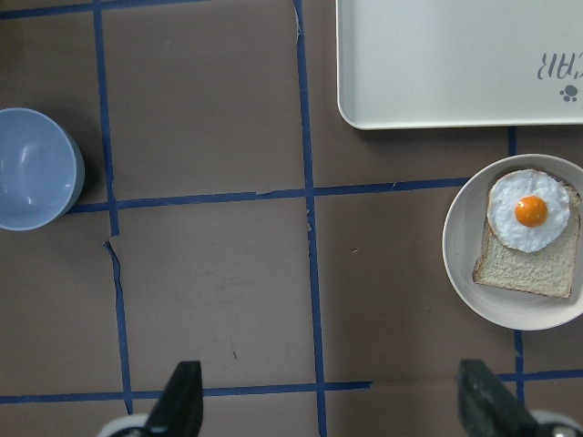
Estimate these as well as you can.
In the camera frame, which vertical direction should the end effector take to reach the fried egg at (529, 213): down or up?
A. down
B. up
B
Measured from the camera's view, what's the offset of the fried egg at (529, 213) from the bread at (543, 272) in left/right, up/down and forward/back?
A. right 3 centimeters, then down 7 centimeters, then back 2 centimeters
B. right 3 centimeters, then up 7 centimeters, then back 2 centimeters
C. left 3 centimeters, then up 7 centimeters, then back 2 centimeters
D. left 3 centimeters, then down 7 centimeters, then back 2 centimeters
C
Select right or left: which side of the plate at (516, 309) is the gripper on in the image?
A. left
B. right
A
Picture-wise, is the plate at (516, 309) up or down from the fried egg at (529, 213)?
A. up
B. down
B
